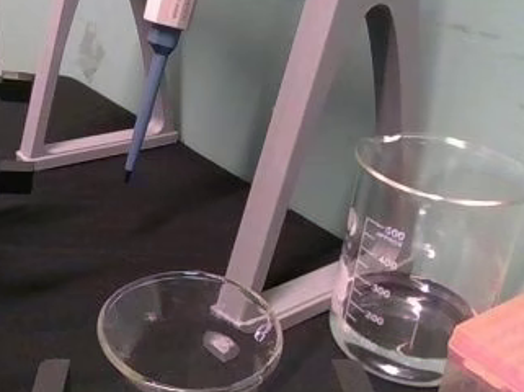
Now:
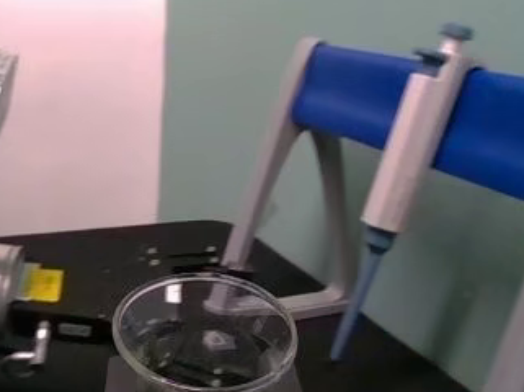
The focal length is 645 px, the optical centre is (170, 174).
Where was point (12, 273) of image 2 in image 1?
out of view
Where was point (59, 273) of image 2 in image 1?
out of view
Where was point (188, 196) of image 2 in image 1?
[23, 53]
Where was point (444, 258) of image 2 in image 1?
[252, 75]
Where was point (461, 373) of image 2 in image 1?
hidden
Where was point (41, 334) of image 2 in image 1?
out of view
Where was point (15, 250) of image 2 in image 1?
out of view
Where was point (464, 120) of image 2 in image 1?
out of view
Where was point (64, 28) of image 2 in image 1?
out of view
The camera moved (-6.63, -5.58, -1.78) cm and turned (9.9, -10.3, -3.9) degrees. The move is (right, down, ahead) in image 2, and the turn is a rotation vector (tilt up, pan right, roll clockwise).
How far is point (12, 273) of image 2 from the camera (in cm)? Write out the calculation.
In image 1: out of view, so can't triangulate
Depth by eye ≈ 37.0 cm
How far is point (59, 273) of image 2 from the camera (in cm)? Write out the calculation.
In image 1: out of view, so can't triangulate
Depth by eye ≈ 39.0 cm
